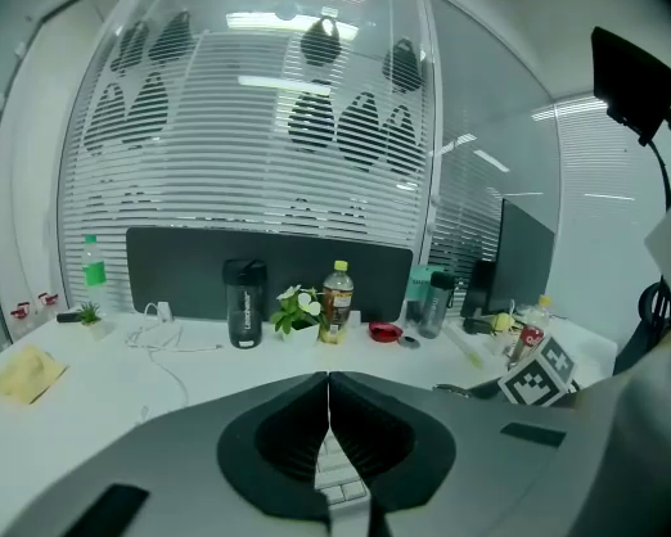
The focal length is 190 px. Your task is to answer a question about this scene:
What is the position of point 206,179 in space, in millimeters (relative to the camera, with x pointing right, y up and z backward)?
(-336, 241, -427)

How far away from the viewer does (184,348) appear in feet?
1.086

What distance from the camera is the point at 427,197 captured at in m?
0.576

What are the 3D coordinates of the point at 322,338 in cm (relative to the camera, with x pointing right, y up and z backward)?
(-3.2, -17.2, -45.5)

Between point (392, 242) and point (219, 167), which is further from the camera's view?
point (392, 242)

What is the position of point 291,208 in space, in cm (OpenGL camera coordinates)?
(-11.8, 16.3, -50.5)

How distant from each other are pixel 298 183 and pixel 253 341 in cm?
41.8

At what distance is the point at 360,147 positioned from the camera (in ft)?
1.747

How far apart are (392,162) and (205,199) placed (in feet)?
1.818

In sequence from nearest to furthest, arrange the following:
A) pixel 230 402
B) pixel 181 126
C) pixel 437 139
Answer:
pixel 230 402 → pixel 181 126 → pixel 437 139

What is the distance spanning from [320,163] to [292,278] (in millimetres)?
328

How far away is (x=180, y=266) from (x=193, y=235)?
0.275 feet

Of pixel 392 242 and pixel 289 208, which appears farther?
pixel 392 242

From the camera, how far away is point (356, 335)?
509mm

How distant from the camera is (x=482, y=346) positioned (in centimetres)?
45.4

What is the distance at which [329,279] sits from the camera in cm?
43.6

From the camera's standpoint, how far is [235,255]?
16.74 inches

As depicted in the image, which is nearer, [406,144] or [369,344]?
[369,344]

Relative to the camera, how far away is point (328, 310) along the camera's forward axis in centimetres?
43.2

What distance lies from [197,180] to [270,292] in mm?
359

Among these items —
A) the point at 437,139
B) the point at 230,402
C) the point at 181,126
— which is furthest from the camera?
the point at 437,139

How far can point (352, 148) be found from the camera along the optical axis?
523mm

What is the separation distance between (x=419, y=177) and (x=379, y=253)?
30.8 centimetres
